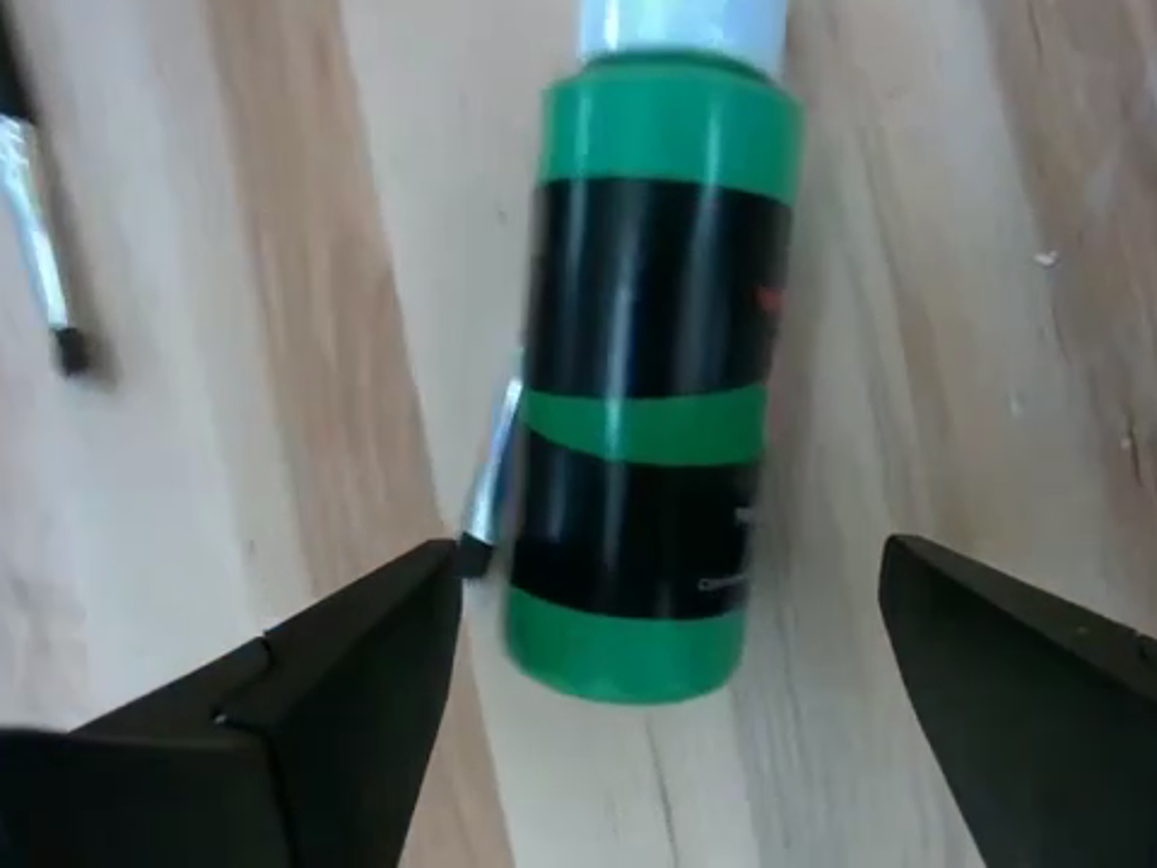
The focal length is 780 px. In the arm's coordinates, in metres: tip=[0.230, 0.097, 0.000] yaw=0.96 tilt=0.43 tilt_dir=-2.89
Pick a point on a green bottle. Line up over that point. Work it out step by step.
Green bottle: pixel (647, 411)
Where the gripper would land: (684, 577)
Error right in the image: about 0.000 m
Error up in the image: about 0.024 m
Image right, in the arm's axes = (cos(yaw), sin(yaw)) = (cos(0.96), sin(0.96)) = (0.574, 0.819)
Image up, in the arm's axes = (-sin(yaw), cos(yaw)) = (-0.819, 0.574)
Move = error right * image right + error up * image up = 0.000 * (0.574, 0.819) + 0.024 * (-0.819, 0.574) = (-0.020, 0.014) m
New position = tip + move = (0.230, 0.097) + (-0.020, 0.014) = (0.210, 0.111) m
Length of the move = sqrt((-0.020)^2 + 0.014^2) = 0.024 m
Already lined up (within 0.02 m)? 0.024 >= 0.02, so no
